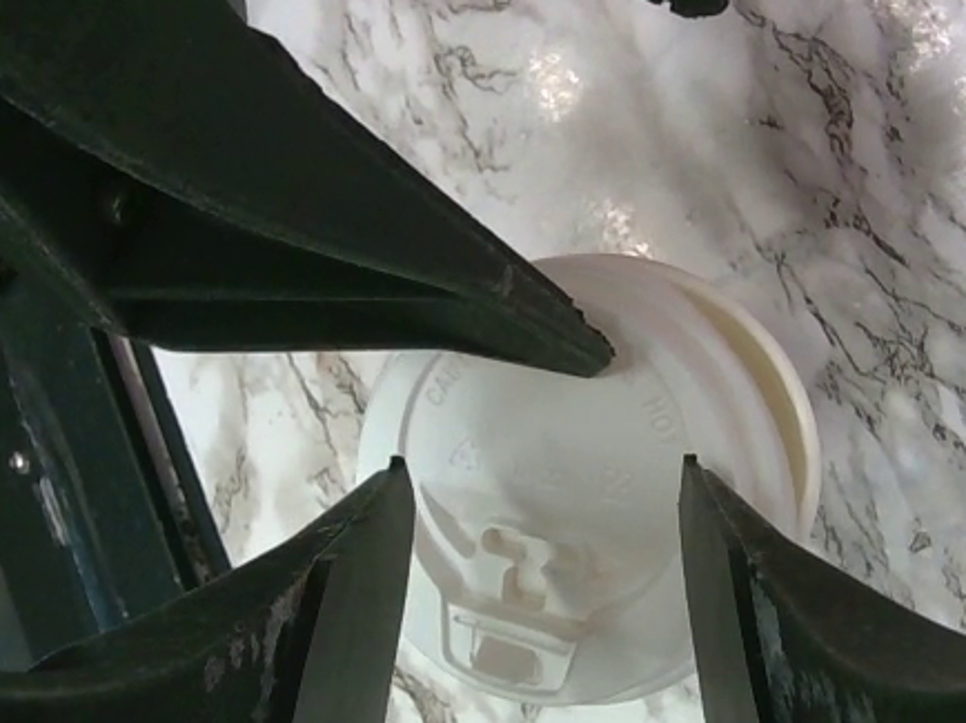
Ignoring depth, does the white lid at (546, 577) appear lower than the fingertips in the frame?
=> yes
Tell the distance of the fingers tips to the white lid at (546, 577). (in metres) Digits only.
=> 0.024
